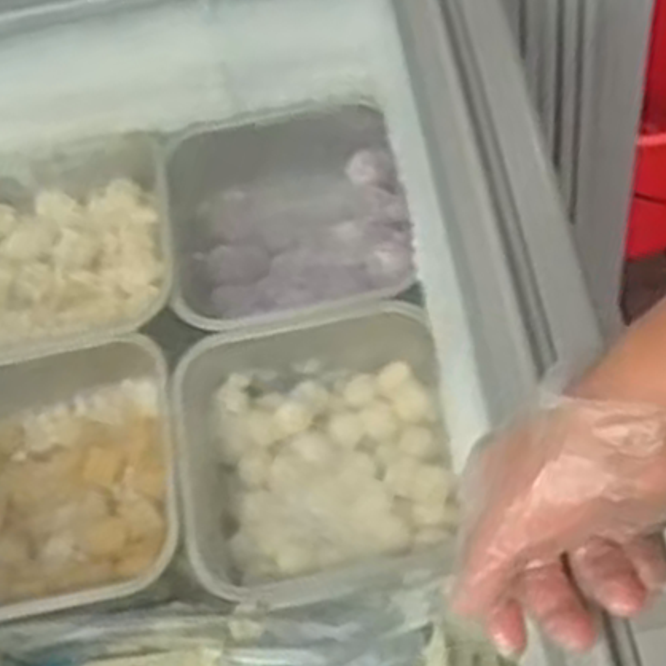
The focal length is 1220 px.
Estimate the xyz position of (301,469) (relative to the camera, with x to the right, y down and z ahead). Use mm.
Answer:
(-20, 89, 800)

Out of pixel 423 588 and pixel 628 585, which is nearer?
pixel 628 585

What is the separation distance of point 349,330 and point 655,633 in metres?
0.335

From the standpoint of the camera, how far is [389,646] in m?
0.694

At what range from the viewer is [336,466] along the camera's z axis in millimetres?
804

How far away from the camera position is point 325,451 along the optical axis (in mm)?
808

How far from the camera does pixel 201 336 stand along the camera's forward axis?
2.589 feet

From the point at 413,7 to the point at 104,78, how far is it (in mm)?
236

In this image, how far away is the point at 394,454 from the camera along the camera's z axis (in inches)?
31.46

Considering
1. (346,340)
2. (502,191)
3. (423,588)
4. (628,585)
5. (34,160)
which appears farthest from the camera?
(34,160)

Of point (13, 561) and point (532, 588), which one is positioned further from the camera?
point (13, 561)

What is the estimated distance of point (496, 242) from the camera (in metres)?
0.602

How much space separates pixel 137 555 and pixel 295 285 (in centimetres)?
21.0

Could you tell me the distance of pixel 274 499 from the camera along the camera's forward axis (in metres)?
0.789

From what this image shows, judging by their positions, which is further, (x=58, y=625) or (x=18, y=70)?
(x=18, y=70)

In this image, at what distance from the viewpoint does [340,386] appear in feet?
2.790

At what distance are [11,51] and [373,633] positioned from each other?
446mm

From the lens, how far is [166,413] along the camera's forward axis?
78.4cm

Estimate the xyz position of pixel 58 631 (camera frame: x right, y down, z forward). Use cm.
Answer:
(-16.6, 18.1, 75.5)

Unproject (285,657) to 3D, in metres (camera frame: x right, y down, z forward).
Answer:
(-0.026, 0.183, 0.696)

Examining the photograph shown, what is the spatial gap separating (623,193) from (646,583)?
0.877 meters

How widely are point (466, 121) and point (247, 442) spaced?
27.1 cm

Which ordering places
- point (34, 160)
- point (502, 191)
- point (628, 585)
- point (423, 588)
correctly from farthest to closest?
point (34, 160) > point (423, 588) > point (502, 191) > point (628, 585)
